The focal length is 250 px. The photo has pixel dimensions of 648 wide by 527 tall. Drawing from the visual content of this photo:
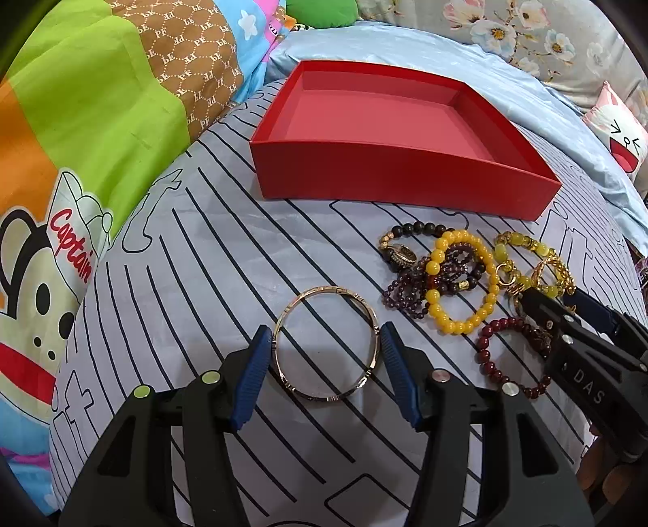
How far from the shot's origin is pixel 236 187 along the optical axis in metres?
0.185

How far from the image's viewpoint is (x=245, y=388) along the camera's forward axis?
0.071 meters

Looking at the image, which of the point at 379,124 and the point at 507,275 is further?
the point at 379,124

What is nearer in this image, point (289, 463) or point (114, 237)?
point (289, 463)

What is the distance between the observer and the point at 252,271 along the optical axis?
0.146 metres

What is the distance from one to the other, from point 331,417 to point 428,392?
5.8 cm

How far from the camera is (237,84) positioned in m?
0.277

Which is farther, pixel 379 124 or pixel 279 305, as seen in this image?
pixel 379 124

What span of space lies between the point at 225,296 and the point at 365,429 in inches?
4.17

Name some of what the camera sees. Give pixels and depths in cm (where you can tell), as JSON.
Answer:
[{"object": "empty red box", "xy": [396, 178], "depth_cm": 15.7}, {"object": "cartoon-print quilt", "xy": [81, 142]}, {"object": "thin rose-gold bangle", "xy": [324, 289]}]

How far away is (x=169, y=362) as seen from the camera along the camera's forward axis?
11.6 centimetres

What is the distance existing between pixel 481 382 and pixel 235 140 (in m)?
0.287

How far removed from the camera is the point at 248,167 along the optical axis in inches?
7.75

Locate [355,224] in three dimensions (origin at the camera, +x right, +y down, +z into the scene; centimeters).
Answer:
(2.1, -2.6, 16.4)

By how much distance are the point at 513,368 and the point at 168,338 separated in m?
0.212

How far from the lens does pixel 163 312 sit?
13.1 cm

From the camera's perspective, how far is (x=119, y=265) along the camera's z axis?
0.147 meters

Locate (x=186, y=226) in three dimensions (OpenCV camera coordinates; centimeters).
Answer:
(-10.1, -2.8, 16.4)
